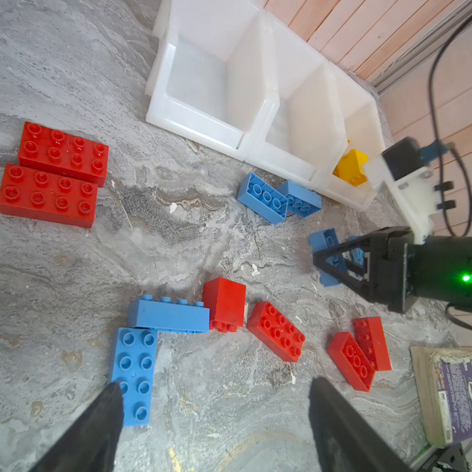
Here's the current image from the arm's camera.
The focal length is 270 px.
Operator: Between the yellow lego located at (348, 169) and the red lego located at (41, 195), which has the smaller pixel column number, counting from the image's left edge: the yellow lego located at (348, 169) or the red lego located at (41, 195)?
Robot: the red lego
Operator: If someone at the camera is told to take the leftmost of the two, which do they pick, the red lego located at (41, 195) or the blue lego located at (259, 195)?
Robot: the red lego
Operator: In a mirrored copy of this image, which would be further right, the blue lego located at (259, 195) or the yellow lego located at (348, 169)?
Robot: the blue lego
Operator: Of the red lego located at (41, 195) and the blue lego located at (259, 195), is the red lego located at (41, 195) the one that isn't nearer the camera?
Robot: no
